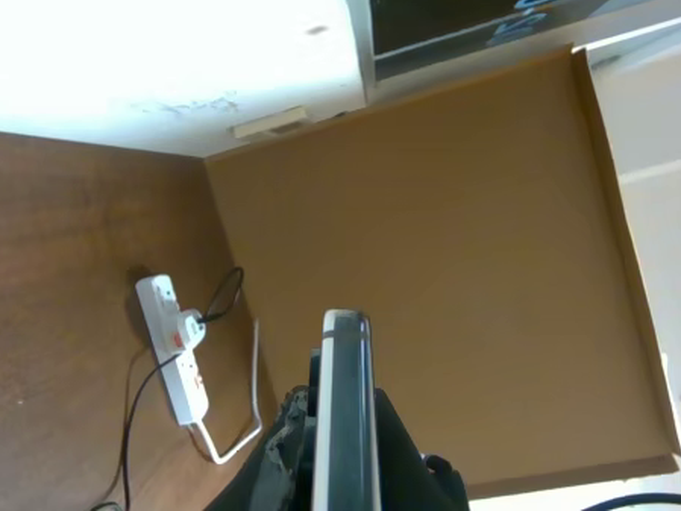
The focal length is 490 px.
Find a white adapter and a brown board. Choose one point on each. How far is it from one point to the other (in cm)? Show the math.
White adapter: at (175, 326), depth ≈ 64.6 cm
Brown board: at (425, 214), depth ≈ 98.5 cm
Offset in the image plane ≈ 41.5 cm
Depth offset = 98.5 - 64.6 = 33.9 cm
Distance = √(offset in the image plane² + depth offset²) = √(41.5² + 33.9²) = 53.6 cm
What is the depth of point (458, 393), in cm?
101.2
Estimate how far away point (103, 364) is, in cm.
54.7
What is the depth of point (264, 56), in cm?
45.5
